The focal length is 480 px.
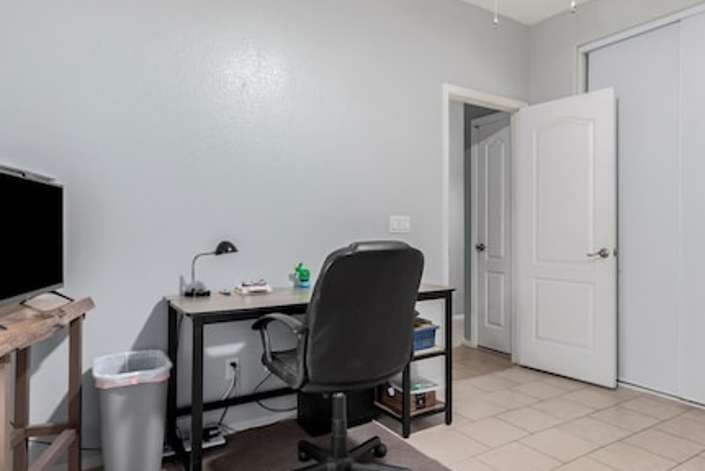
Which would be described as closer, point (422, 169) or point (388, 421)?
point (388, 421)

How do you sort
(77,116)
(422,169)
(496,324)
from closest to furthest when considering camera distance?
(77,116) < (422,169) < (496,324)

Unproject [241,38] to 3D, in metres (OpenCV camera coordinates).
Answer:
(-0.62, -1.13, 2.82)

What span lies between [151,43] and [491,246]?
10.7ft

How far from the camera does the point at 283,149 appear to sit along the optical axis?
2.95 m

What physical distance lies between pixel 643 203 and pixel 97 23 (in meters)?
3.50

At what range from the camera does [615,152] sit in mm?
3360

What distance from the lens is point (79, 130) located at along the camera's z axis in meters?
2.45

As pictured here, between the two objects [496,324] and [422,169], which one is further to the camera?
[496,324]

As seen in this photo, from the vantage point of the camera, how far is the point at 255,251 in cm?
287

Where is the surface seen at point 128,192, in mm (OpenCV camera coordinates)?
(-1107, -221, 2547)

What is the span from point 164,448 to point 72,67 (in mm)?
1914

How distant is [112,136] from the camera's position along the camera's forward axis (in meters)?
2.51

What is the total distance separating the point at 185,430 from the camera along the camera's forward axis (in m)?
2.65

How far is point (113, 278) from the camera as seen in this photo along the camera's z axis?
2.51 metres

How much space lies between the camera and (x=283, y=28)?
294 centimetres

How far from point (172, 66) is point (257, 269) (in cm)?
118

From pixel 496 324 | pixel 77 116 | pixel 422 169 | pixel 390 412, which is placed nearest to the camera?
pixel 77 116

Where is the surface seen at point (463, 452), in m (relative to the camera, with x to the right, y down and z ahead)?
(0.58, 1.11, 2.47)

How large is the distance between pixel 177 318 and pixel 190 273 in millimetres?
275

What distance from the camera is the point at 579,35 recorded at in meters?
3.66

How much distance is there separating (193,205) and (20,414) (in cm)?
117

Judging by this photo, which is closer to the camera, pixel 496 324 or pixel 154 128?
pixel 154 128
